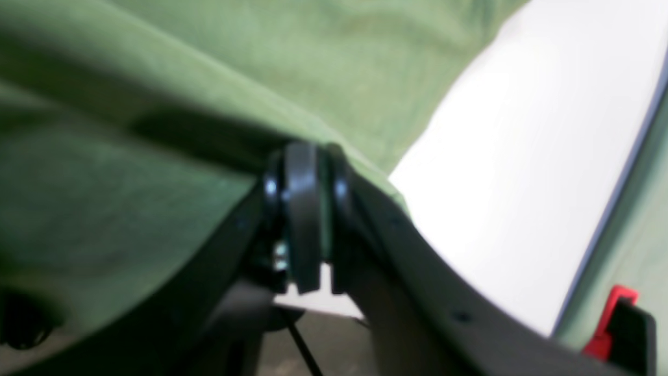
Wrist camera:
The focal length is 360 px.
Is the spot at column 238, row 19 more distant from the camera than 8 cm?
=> yes
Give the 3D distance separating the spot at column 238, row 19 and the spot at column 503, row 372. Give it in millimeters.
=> Somewhere around 125 mm.
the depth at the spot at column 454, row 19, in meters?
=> Looks like 0.151 m.
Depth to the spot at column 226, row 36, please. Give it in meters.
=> The spot at column 226, row 36 sits about 0.122 m away.
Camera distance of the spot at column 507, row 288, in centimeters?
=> It's 21.1 cm away.
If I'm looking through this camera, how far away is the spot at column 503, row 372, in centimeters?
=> I'd say 4.8 cm.
